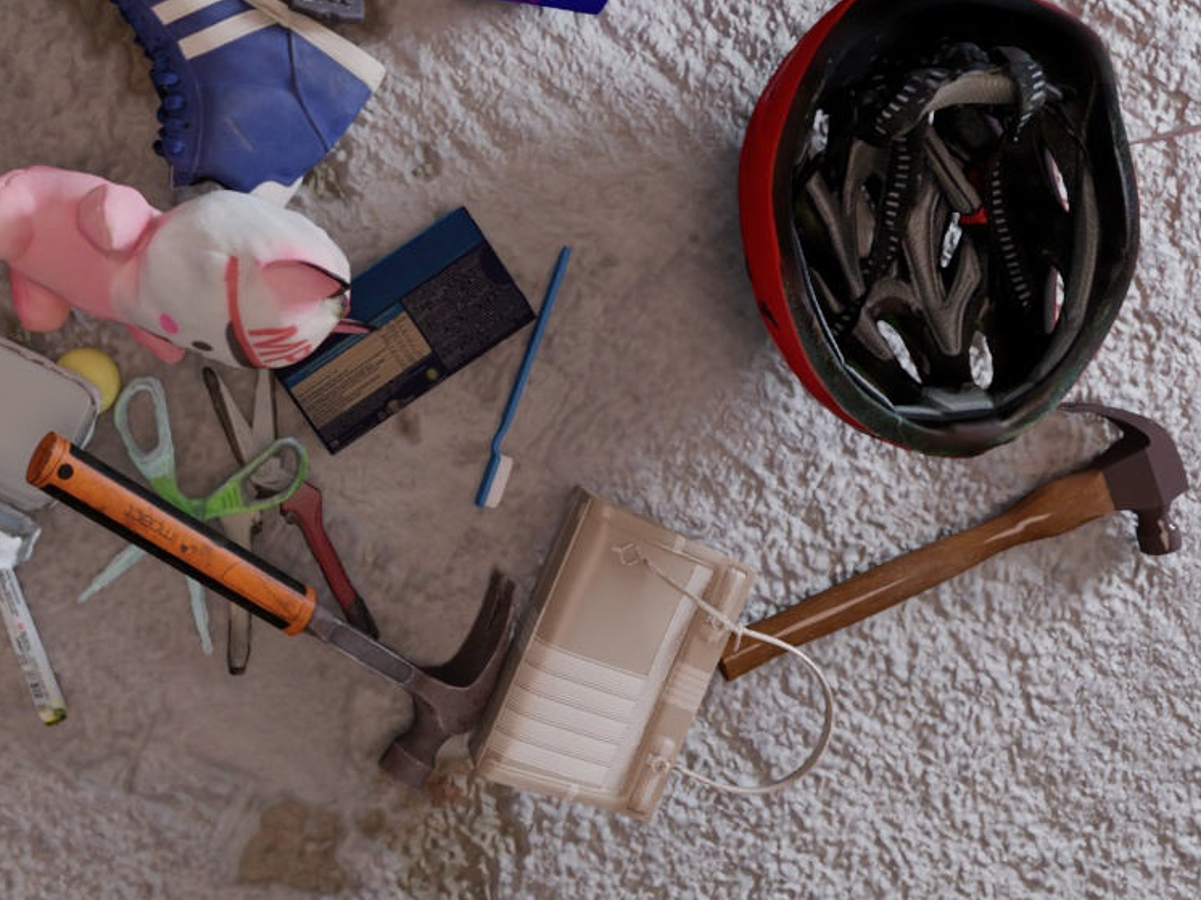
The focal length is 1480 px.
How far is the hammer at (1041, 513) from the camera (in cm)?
93.3
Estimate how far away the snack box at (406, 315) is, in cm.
87.9
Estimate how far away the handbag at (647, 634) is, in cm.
89.1
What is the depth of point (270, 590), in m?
0.818
